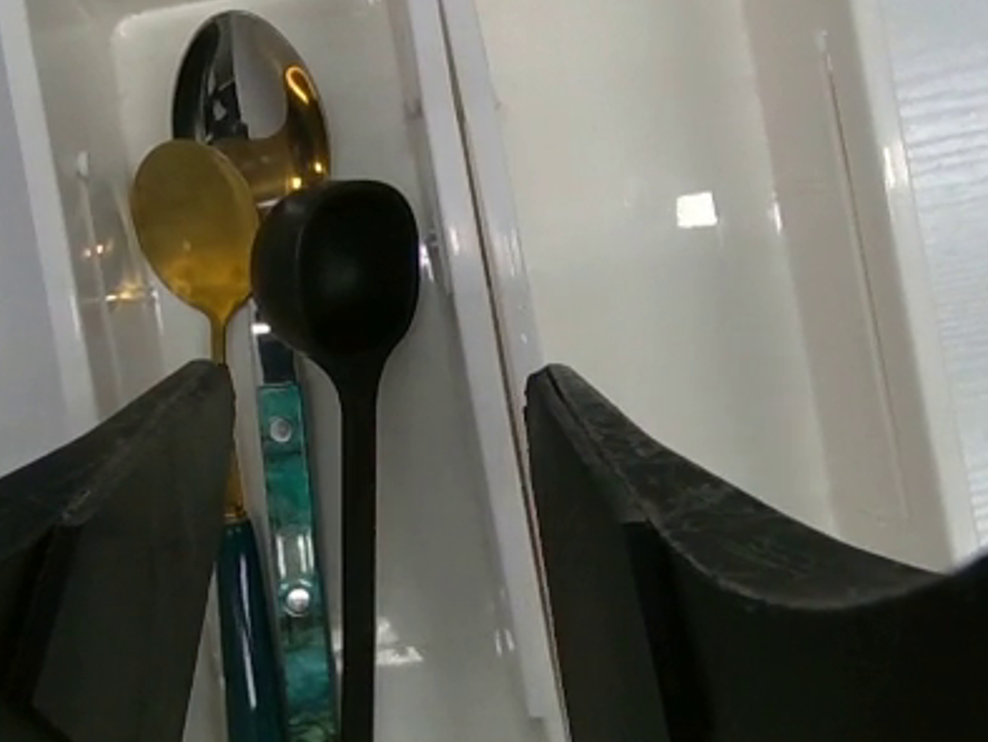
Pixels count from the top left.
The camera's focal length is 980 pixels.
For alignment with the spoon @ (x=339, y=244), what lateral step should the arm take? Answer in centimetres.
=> 1.2 cm left
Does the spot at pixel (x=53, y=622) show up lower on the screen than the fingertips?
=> yes
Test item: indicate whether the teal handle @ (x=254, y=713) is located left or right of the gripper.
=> left
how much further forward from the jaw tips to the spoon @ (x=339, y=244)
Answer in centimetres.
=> 7.2 cm
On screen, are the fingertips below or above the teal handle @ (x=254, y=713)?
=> above
